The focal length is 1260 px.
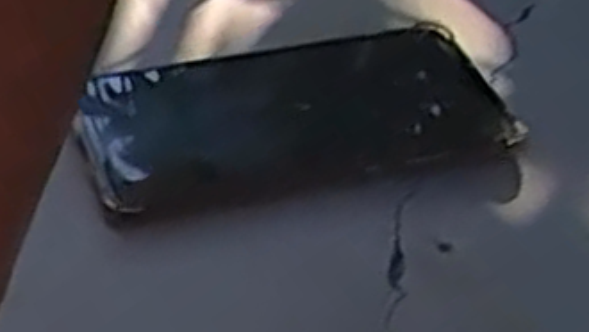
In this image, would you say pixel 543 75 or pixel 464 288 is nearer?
pixel 464 288

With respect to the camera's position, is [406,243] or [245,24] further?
[245,24]

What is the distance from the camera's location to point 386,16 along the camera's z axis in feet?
1.72

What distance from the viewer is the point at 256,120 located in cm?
47.3

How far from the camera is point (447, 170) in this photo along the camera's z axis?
1.529ft

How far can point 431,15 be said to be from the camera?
526 mm

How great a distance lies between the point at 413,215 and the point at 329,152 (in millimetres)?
41

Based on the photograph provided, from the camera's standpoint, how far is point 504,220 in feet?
1.48

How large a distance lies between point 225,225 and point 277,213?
23 mm

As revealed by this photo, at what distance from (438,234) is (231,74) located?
10.3cm

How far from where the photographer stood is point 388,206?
0.45 m

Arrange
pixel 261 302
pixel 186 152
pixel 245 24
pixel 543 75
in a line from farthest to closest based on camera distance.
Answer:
pixel 543 75, pixel 245 24, pixel 186 152, pixel 261 302

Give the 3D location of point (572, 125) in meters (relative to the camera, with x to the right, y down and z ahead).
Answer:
(0.138, -0.020, 0.648)

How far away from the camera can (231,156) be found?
18.31 inches

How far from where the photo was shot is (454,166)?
46.7cm

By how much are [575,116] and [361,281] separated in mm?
264

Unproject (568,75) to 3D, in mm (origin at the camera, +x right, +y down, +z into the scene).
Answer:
(127, -42, 603)

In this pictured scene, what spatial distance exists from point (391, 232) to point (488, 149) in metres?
0.05

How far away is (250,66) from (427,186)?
0.08 m

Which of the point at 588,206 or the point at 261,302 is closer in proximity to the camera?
the point at 261,302

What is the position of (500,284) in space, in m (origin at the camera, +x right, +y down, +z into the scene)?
(0.068, 0.039, 0.425)

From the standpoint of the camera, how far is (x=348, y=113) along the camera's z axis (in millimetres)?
482

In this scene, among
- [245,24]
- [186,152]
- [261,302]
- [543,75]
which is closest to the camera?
[261,302]
